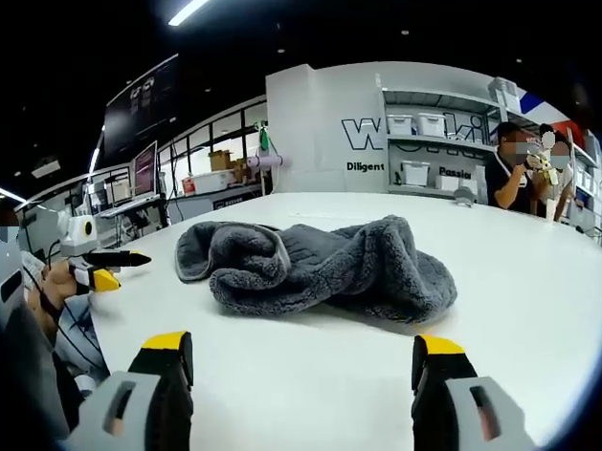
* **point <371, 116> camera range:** 104 inches
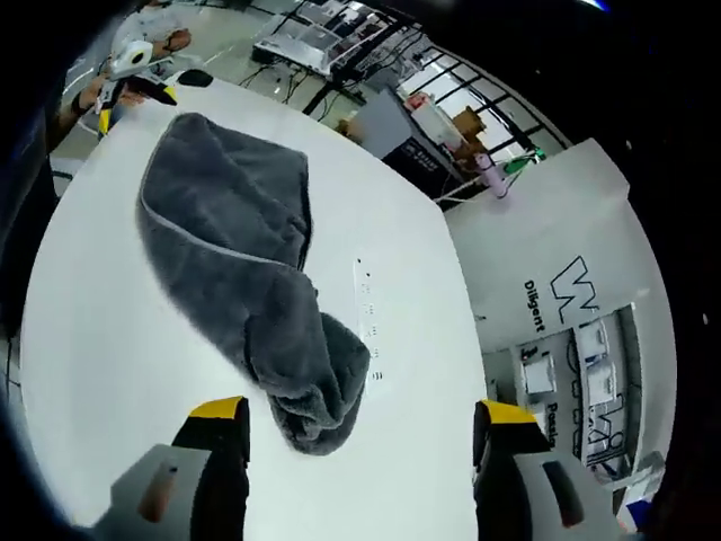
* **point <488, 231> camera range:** 97 inches
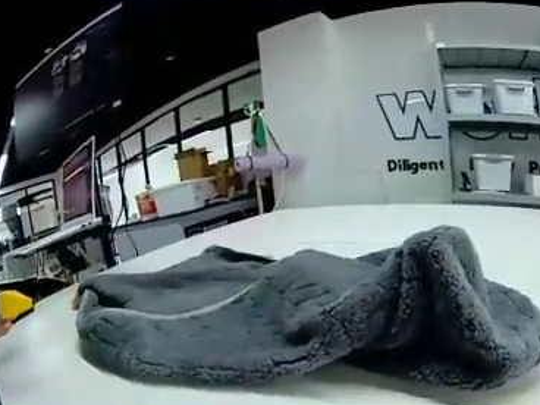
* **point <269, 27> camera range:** 133 inches
